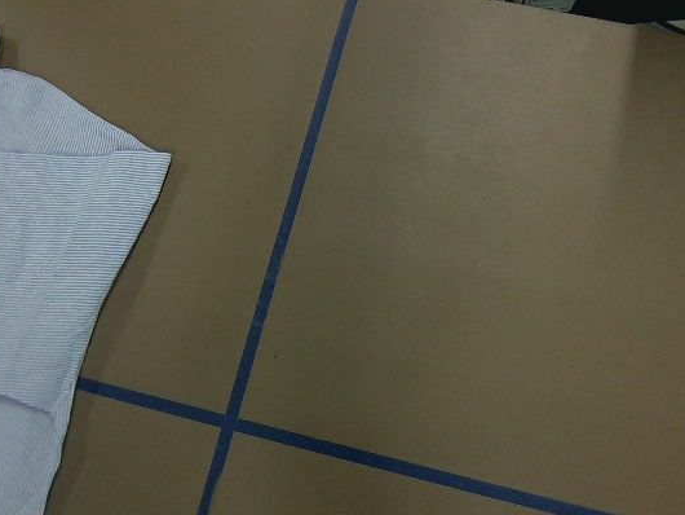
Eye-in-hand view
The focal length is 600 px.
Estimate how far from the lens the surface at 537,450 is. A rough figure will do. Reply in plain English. The surface at 537,450 sits 0.44 metres from the camera.
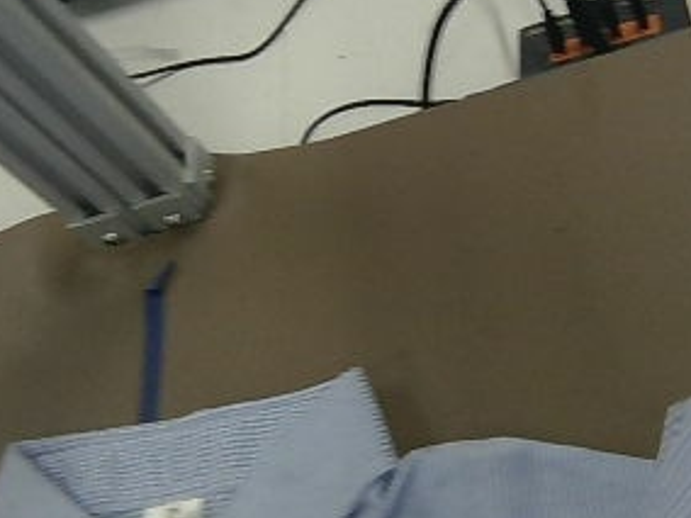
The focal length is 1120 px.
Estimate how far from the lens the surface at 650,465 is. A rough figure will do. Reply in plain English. The surface at 650,465 sits 0.38 metres from the camera.
